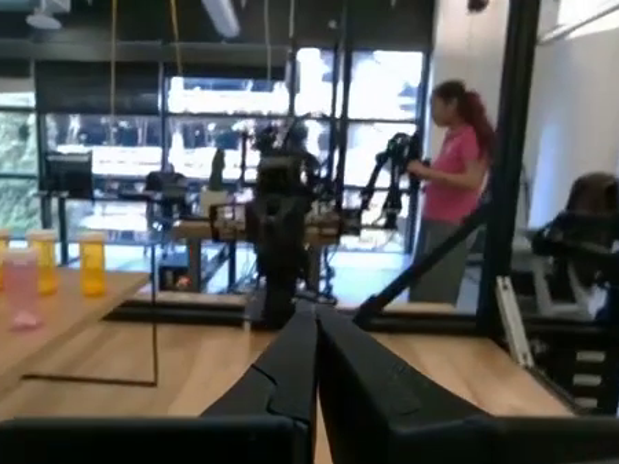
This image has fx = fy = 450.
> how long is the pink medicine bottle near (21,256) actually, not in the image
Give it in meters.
0.063 meters
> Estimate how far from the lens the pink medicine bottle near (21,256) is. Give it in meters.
0.330 meters
